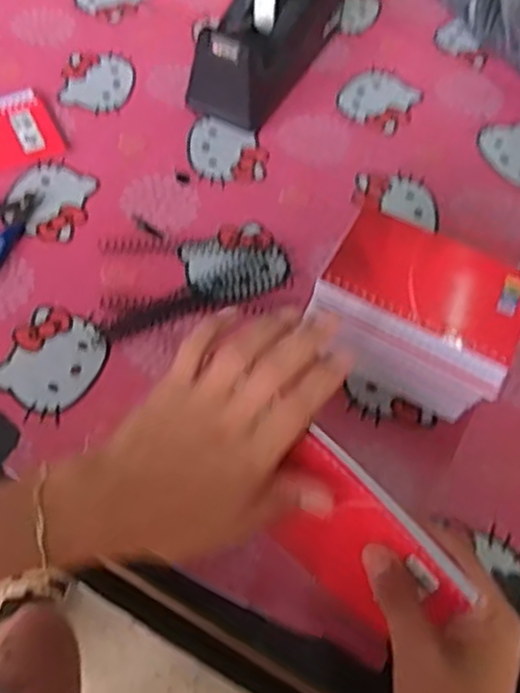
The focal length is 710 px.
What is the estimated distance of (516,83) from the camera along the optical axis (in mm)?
727

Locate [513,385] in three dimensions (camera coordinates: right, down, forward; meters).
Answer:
(0.188, 0.027, 0.543)

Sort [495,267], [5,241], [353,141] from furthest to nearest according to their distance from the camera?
[353,141] → [5,241] → [495,267]

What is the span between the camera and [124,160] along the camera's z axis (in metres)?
0.629

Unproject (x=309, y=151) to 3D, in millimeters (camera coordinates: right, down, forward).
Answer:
(47, -182, 652)

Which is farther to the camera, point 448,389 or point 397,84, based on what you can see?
point 397,84

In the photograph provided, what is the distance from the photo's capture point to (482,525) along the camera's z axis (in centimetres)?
49.2

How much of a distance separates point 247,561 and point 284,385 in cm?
13.4

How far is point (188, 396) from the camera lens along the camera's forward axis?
1.301ft

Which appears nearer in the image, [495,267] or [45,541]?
[45,541]

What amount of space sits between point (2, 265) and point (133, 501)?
26.9cm

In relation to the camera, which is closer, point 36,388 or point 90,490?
point 90,490

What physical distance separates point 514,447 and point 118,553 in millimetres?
289

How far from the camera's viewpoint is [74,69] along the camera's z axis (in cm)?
68.4

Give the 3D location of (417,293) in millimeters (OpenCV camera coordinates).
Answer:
(103, -36, 472)

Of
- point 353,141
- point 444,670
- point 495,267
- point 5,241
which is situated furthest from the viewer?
point 353,141

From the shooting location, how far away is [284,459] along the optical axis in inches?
15.59

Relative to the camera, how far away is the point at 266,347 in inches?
15.50

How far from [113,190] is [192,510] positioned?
328mm

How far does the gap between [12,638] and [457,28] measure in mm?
805

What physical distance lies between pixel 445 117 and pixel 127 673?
1058 millimetres

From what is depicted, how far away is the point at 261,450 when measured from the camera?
392 mm

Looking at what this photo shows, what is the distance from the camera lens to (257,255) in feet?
1.914
